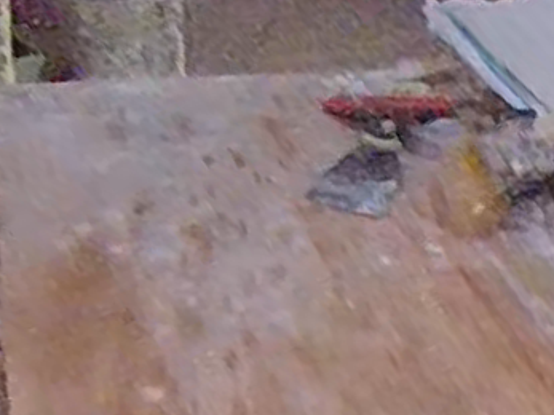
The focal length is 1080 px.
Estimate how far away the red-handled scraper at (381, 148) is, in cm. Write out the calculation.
Edges: (322, 108), (456, 109)
Actual size ≈ 10.4 cm
Size in pixels = √((456 - 322)² + (109 - 108)²) = 134 px
Distance from the camera = focal length × actual size / size in pixels = 1080 × 10.4 / 134 = 83.8 cm
